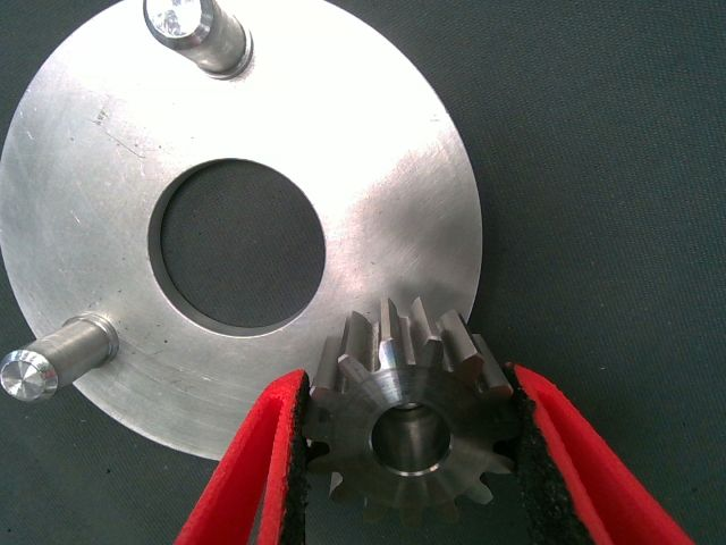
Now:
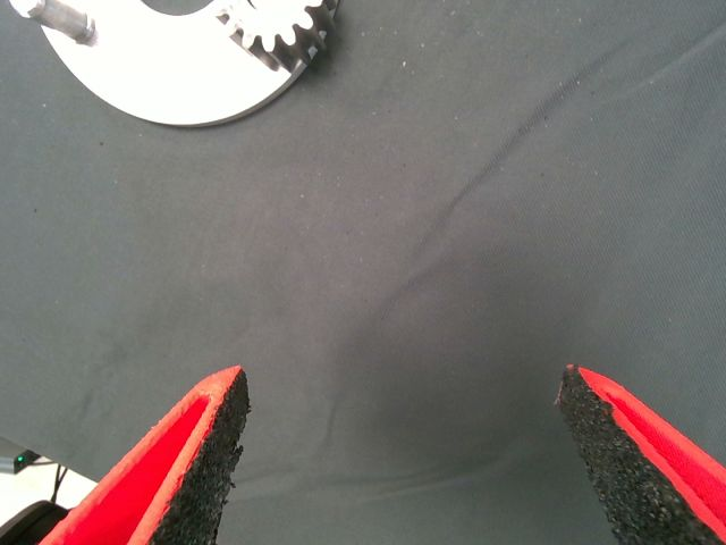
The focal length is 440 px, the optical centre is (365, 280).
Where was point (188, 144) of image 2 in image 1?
hidden
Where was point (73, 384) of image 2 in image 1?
out of view
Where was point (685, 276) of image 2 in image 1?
out of view
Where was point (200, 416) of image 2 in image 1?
on the gripper
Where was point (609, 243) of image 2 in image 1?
out of view
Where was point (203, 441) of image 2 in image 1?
on the gripper
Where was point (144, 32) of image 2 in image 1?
[183, 359]
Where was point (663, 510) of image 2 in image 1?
on the gripper
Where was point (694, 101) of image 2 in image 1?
out of view
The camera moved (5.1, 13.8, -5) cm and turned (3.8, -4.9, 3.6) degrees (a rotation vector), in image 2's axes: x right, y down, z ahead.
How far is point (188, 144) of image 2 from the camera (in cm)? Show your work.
In image 1: hidden, so can't triangulate
Depth ≈ 19.3 cm
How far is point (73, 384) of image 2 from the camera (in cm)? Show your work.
In image 1: out of view, so can't triangulate
Depth ≈ 22.2 cm
